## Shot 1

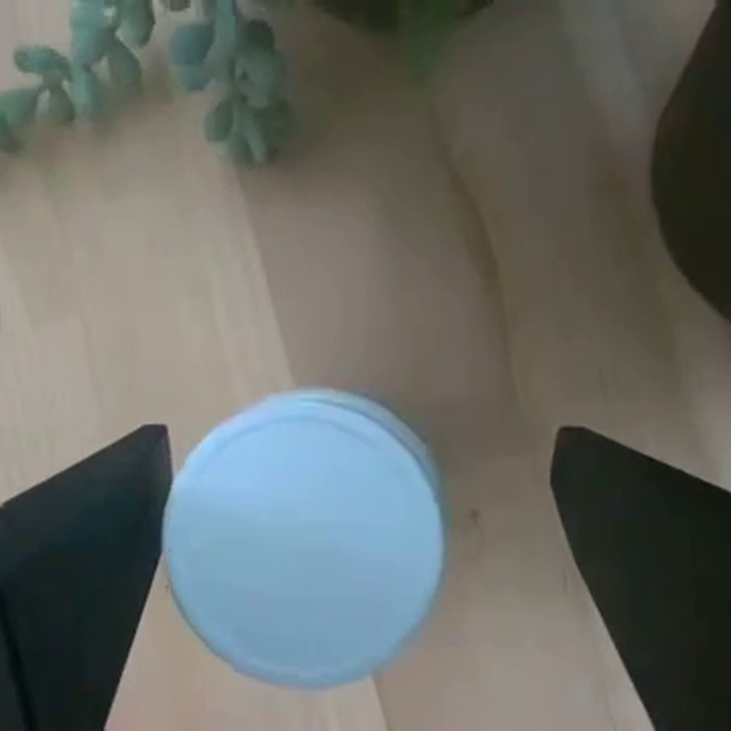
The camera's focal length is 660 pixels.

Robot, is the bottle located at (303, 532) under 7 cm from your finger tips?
Yes

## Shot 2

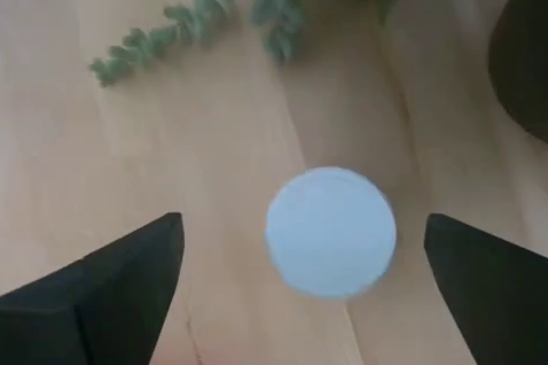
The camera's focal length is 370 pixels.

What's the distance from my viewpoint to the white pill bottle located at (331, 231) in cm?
8.8 cm

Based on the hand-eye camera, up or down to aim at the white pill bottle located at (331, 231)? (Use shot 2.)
Up

